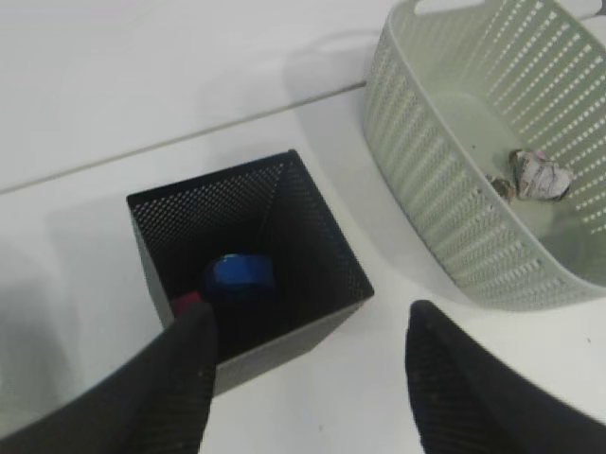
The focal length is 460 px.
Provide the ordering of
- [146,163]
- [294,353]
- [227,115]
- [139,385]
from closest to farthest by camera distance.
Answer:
[139,385], [294,353], [146,163], [227,115]

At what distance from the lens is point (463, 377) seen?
84 millimetres

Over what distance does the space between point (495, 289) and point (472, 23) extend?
0.644 ft

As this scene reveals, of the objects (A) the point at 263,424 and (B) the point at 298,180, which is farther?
(A) the point at 263,424

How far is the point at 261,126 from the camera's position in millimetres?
332

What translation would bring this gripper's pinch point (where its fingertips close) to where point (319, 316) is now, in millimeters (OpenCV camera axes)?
(3, 7, 50)

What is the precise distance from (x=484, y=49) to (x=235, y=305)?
0.27 metres

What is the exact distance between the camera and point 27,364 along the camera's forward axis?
23.1 cm

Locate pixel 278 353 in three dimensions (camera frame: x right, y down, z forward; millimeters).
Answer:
(-11, 62, 204)

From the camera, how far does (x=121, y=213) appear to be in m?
0.28

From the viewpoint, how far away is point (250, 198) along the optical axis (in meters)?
0.21

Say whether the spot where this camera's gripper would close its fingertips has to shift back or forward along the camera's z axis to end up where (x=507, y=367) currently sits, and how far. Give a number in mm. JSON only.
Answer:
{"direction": "back", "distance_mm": 33}

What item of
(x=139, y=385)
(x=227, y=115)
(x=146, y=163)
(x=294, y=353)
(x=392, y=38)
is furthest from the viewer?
(x=227, y=115)

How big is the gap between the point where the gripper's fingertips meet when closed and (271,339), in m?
0.05

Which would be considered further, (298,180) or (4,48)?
(4,48)

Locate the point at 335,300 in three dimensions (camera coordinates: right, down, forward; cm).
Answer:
(1.3, 3.7, 19.6)

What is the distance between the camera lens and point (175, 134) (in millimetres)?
313

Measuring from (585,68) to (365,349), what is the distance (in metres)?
0.25

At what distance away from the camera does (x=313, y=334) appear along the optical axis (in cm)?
19.6

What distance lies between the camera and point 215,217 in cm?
20.8

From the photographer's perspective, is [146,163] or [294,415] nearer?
[294,415]

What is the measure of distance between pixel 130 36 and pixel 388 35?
0.628 feet

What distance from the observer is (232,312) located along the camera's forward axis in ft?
0.85

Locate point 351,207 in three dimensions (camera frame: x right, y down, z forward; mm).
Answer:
(33, -3, 320)

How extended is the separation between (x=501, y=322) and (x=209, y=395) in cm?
24.6

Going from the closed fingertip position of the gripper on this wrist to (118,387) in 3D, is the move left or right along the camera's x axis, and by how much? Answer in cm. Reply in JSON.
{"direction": "left", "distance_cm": 3.3}

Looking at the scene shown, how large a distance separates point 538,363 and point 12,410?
0.966 ft
